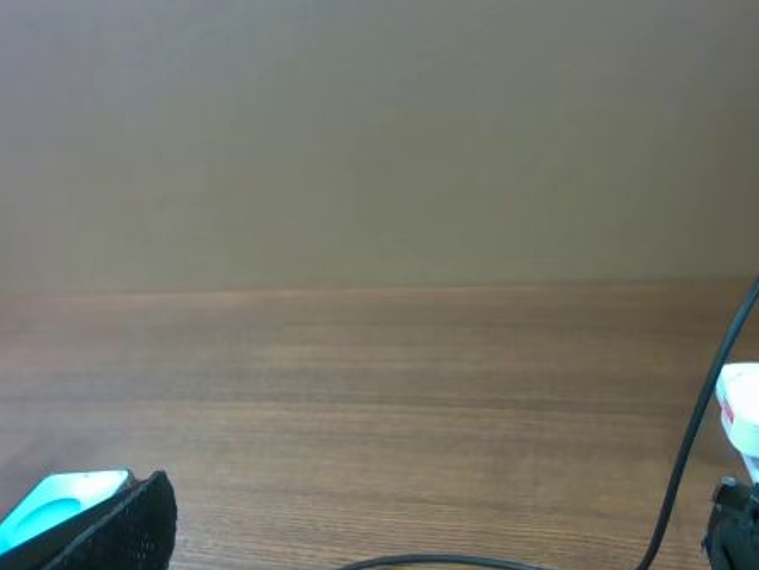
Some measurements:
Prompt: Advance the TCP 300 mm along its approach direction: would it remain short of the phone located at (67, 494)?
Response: Nope

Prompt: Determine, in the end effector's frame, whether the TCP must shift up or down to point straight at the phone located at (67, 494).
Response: down

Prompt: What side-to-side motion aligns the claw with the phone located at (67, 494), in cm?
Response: left 25

